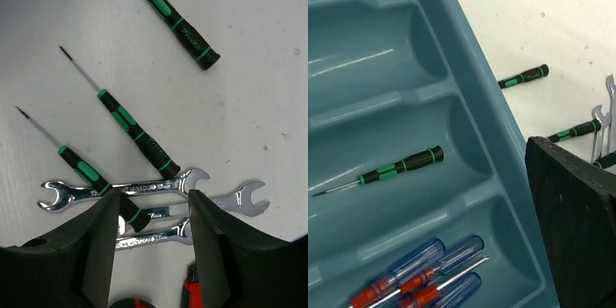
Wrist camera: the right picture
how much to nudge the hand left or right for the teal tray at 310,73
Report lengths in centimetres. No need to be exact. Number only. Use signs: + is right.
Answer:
-12
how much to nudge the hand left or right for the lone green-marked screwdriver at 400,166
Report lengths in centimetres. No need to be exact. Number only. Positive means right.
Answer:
-2
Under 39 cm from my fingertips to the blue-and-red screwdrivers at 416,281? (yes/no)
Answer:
yes
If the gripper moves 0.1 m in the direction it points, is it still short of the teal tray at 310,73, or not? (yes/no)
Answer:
yes
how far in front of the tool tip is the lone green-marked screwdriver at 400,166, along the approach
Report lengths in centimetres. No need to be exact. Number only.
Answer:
12
